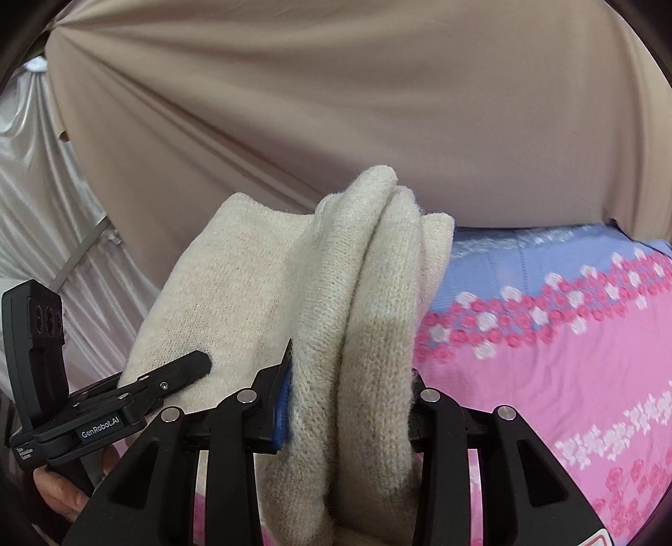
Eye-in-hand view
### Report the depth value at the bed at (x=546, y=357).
approx. 29.3 cm

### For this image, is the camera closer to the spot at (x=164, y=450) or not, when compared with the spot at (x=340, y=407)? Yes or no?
yes

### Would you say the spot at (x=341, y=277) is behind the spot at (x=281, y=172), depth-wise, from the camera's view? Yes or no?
no

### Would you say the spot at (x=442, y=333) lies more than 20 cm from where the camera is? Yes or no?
yes

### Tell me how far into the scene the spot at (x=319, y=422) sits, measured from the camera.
approx. 7.9 cm

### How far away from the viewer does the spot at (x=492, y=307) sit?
approx. 39.4 cm

